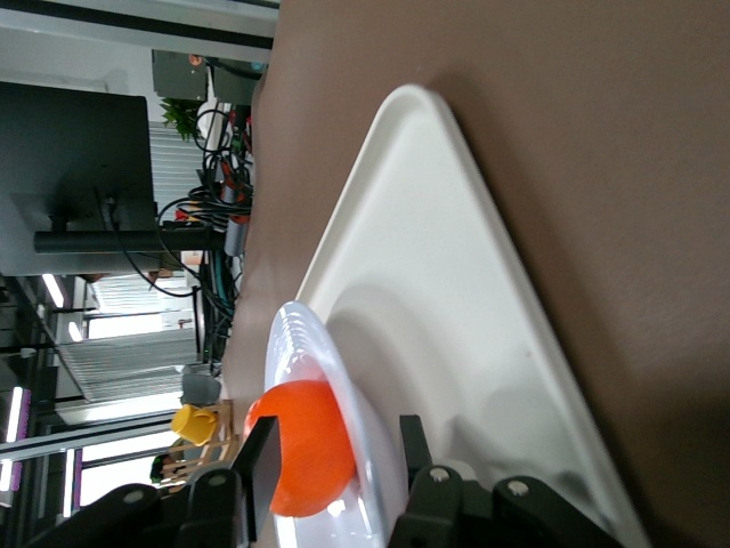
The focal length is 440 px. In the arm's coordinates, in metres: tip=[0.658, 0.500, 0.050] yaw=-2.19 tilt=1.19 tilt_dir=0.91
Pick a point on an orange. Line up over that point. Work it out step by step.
Orange: pixel (317, 459)
Going straight down, the gripper lands at: (370, 430)
Error right in the picture ≈ -0.055 m
Error up in the picture ≈ -0.036 m
Picture right, in the arm's axes = (cos(yaw), sin(yaw)) = (cos(-2.19), sin(-2.19)) = (-0.580, -0.814)
Picture up, in the arm's axes = (-sin(yaw), cos(yaw)) = (0.814, -0.580)
Move = error right × picture right + error up × picture up = -0.055 × (-0.580, -0.814) + (-0.036) × (0.814, -0.580) = (0.003, 0.066) m
New position = tip + move = (0.658, 0.500) + (0.003, 0.066) = (0.661, 0.566) m
Distance to move = √(0.003² + 0.066²) = 0.066 m
Lined up before the move (within 0.02 m)? 0.066 ≥ 0.02, so no
